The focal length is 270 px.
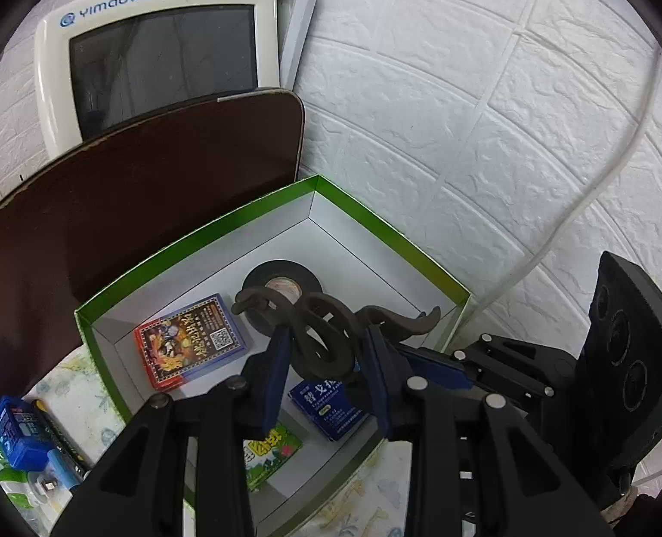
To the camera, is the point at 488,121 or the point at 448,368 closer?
the point at 448,368

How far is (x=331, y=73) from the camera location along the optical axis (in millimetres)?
200

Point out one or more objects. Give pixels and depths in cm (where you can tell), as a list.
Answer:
- card deck (188, 342): 18.9 cm
- white monitor (158, 58)
- brown board (137, 191): 13.8 cm
- green-rimmed white box (201, 239): 20.6 cm
- blue packet (330, 407): 18.7 cm
- black tape roll (283, 286)

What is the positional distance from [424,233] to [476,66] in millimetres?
159

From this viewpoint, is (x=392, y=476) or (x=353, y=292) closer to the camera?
(x=392, y=476)

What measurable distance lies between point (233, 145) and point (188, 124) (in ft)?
0.155

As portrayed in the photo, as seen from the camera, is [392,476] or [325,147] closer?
[392,476]

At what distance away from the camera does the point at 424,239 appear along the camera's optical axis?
0.241 meters

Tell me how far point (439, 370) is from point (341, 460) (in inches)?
4.28

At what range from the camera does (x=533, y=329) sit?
0.655 feet

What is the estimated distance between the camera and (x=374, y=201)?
0.841ft

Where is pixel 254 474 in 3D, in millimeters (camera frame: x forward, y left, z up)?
(140, 55, -148)

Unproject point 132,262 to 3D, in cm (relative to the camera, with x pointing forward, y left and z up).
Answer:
(16.8, 15.9, 0.4)

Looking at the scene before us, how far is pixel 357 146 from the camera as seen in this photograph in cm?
23.3

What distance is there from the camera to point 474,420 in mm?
63

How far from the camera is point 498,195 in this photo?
0.171 metres

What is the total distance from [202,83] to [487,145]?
0.752 feet

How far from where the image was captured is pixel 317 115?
23.9cm
